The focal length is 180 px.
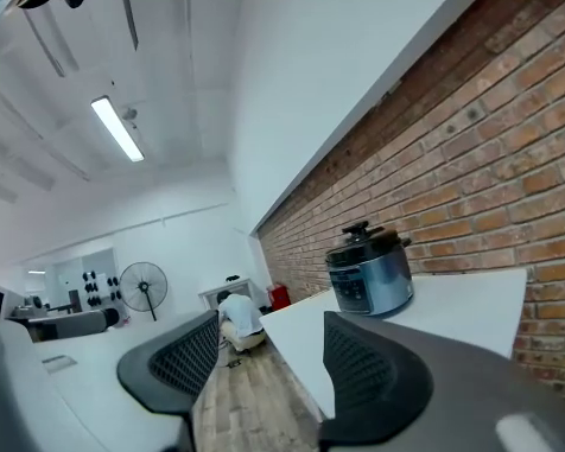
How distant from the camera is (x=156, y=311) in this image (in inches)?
93.73

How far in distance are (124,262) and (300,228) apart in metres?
3.086

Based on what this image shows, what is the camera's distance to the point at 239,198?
3016 mm

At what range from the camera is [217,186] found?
3.216m

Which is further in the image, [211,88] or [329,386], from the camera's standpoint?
[211,88]

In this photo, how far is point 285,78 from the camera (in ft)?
2.799

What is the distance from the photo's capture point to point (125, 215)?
8.480 ft

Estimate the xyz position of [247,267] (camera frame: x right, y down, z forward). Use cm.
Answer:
(-60.0, 72.1, 300.9)

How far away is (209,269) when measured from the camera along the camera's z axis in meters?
2.820

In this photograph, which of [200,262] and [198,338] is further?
[200,262]

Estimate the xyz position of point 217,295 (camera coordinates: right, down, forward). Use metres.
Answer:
(-0.859, 0.947, 2.220)

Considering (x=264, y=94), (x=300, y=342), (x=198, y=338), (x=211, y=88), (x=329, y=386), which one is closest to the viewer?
(x=198, y=338)

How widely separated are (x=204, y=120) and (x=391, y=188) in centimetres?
266.6

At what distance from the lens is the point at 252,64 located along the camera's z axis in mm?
1144

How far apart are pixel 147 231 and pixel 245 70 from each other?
113.41 inches

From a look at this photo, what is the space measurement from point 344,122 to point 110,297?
3869mm

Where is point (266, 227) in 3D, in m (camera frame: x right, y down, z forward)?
(-0.225, 0.017, 2.513)

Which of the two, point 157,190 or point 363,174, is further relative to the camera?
point 157,190

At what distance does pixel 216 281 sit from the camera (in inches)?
110.53

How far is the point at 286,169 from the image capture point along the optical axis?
1.176 metres

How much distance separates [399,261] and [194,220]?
3.133 metres

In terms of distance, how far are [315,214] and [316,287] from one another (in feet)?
2.201

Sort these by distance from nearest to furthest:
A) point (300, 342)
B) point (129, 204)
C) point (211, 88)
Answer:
point (300, 342), point (211, 88), point (129, 204)
